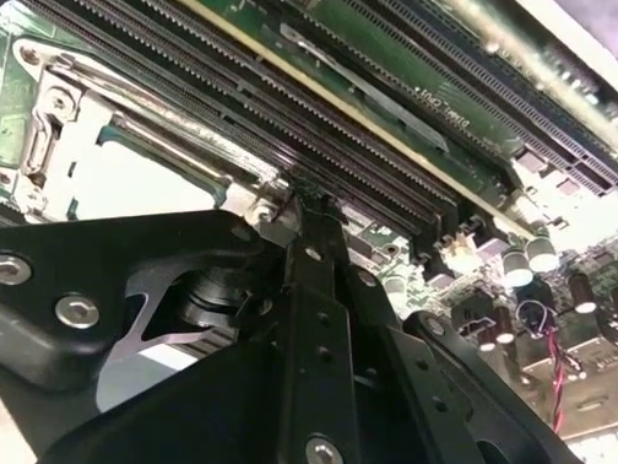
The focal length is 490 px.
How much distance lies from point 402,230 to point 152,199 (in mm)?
81

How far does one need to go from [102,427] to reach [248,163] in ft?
0.332

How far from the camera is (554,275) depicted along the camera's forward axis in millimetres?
168

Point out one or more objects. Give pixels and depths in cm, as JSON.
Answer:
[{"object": "cpu cover", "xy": [52, 135], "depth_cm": 14.5}]

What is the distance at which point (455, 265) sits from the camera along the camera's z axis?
14.6 cm

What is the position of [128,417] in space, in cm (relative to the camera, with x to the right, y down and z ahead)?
(-2.3, 2.4, 6.1)

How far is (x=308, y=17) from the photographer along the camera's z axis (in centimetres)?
11.7

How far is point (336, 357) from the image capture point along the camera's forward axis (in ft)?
0.267

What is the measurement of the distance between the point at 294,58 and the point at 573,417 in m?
0.155

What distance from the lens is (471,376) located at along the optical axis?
105 mm

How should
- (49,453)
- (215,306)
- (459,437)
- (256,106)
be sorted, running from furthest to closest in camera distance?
(256,106), (215,306), (459,437), (49,453)

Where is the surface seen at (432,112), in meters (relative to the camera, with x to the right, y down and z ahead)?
(0.032, -0.032, 0.131)

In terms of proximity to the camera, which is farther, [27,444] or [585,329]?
[585,329]

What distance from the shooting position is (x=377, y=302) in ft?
0.376

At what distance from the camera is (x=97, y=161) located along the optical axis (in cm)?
14.7

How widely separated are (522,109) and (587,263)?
0.072 m

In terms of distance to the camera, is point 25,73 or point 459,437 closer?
point 459,437

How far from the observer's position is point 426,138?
0.133 metres
